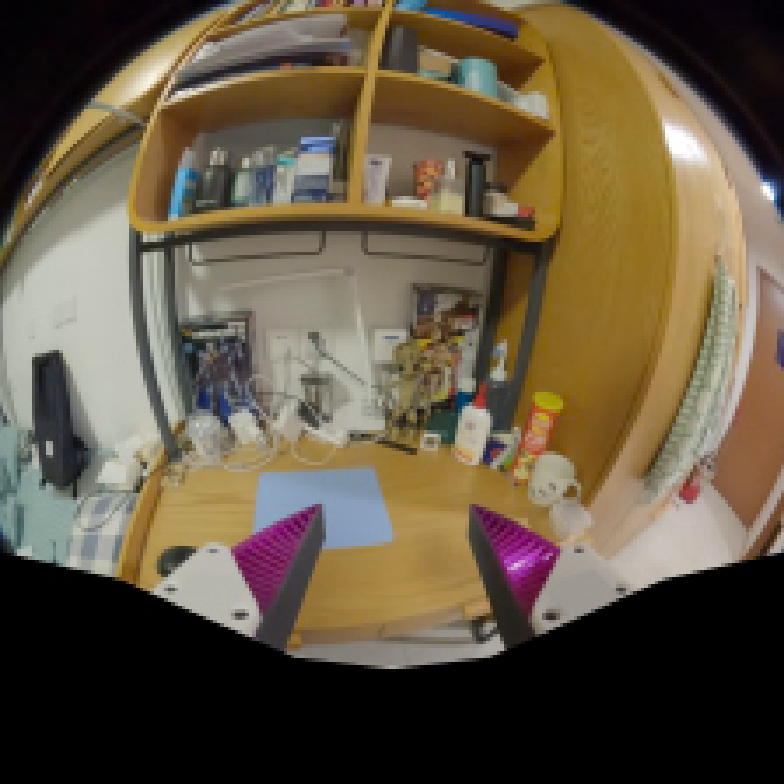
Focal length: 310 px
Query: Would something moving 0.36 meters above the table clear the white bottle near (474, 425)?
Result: yes
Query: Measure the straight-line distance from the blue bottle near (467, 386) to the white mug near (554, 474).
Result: Around 0.349 meters, point to point.
